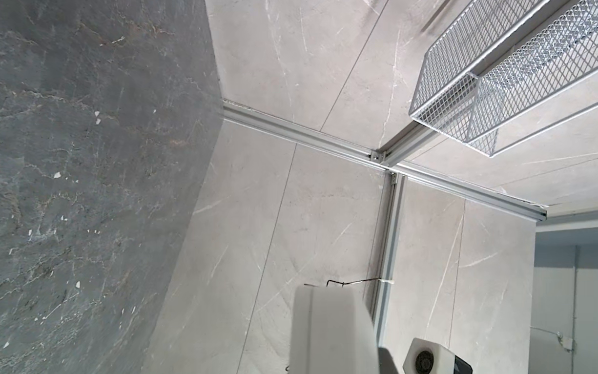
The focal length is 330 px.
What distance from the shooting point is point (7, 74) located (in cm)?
19.3

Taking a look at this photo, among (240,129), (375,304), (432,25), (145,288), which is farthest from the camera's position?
(240,129)

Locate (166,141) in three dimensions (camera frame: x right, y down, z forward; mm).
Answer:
(-168, -56, 455)

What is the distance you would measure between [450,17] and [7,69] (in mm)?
420

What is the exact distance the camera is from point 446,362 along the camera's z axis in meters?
0.246

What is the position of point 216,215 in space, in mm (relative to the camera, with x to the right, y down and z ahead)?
(-187, 62, 808)

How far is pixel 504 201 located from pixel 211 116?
2.721ft

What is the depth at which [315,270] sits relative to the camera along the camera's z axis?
81.3 cm

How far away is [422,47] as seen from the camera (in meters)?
0.453

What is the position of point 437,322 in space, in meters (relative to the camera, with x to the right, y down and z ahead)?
(0.368, 0.333, 0.826)

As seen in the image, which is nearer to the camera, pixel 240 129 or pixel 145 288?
pixel 145 288

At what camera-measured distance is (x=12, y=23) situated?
0.613 ft

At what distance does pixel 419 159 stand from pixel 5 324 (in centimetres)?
79.0

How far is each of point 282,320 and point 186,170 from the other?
40.3 centimetres

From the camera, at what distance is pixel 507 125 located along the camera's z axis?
0.550m

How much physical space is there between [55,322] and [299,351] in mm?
333

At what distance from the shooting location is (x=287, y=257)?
81.2cm

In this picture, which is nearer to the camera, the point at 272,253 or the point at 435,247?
the point at 272,253

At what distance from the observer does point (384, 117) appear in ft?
2.219

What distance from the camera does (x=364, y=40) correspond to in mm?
476

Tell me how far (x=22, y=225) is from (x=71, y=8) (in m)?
0.132

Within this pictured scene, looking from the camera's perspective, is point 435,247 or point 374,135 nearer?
point 374,135

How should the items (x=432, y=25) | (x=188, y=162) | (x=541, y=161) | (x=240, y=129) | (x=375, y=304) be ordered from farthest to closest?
(x=240, y=129)
(x=375, y=304)
(x=541, y=161)
(x=188, y=162)
(x=432, y=25)
